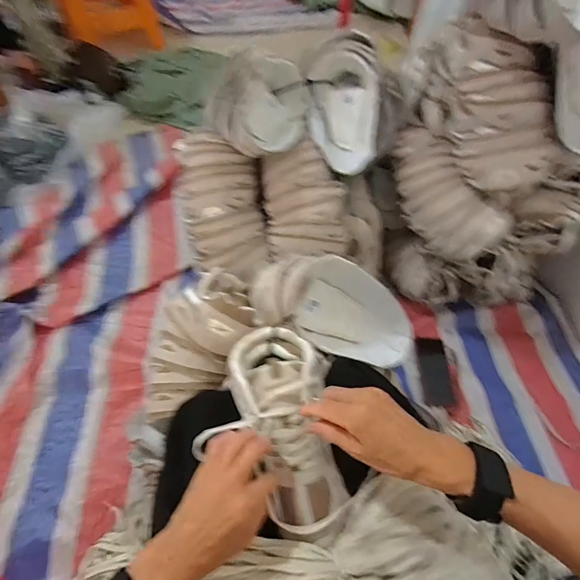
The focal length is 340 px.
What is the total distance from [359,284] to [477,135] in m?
0.352

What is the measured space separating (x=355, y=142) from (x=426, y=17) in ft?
3.786

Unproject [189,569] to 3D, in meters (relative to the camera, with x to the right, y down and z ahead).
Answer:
(-0.082, 0.228, 0.280)

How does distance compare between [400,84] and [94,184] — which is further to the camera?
[94,184]

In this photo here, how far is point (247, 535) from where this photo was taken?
1.027 ft

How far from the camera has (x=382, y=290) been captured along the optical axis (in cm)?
58.2

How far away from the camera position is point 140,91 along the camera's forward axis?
126.5 cm

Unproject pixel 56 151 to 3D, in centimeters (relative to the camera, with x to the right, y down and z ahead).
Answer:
(-74.1, -44.0, 108.9)

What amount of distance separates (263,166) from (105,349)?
1.755 ft

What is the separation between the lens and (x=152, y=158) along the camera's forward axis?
111.1 cm

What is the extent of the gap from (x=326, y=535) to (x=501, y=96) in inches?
27.62

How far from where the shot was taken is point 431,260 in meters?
0.805

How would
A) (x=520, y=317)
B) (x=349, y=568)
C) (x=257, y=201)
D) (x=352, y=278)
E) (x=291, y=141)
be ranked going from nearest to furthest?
(x=349, y=568) → (x=352, y=278) → (x=291, y=141) → (x=257, y=201) → (x=520, y=317)

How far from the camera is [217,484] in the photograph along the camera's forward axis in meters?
0.311

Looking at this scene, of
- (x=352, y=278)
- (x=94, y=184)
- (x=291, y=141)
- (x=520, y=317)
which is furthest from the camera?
(x=94, y=184)

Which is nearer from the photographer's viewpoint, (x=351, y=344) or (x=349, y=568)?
(x=349, y=568)

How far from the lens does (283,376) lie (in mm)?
400

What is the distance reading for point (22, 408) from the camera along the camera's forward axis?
2.335 ft

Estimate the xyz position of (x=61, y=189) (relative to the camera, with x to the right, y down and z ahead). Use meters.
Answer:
(-0.695, -0.306, 1.045)

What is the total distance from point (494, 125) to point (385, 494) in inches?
23.89

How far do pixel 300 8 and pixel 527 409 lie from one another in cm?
208.5

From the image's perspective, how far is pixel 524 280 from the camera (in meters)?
0.871
